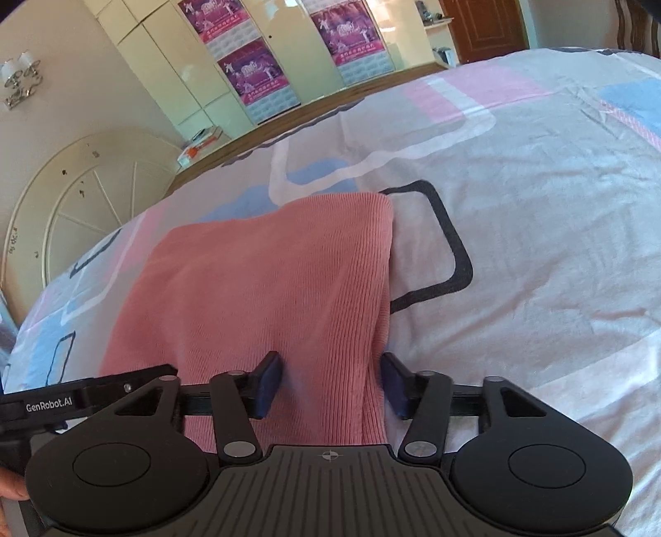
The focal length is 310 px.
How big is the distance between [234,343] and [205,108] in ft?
8.60

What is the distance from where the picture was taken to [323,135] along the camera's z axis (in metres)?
0.36

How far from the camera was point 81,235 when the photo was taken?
46.42 inches

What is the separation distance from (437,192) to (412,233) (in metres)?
0.04

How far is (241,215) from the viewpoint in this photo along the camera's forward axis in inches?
12.86

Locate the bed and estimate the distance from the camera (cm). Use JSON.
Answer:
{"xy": [537, 248], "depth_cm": 15.4}

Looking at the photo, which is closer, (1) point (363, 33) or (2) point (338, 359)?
(2) point (338, 359)

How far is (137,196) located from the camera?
64.02 inches

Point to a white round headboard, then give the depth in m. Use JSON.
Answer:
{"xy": [83, 198], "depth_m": 1.207}

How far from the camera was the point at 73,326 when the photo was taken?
0.42m

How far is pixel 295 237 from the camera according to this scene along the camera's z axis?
191 millimetres

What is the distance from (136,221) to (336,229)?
565mm

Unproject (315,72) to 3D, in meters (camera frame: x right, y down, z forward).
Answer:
(-0.115, -1.617, 1.934)

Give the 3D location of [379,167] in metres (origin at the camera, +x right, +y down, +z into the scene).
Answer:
(0.045, -0.108, 0.266)

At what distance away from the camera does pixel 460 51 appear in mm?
2075

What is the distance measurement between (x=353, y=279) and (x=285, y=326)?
40 mm

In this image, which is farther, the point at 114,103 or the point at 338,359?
the point at 114,103

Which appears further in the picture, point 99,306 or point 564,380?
point 99,306

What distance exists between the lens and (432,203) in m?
0.21
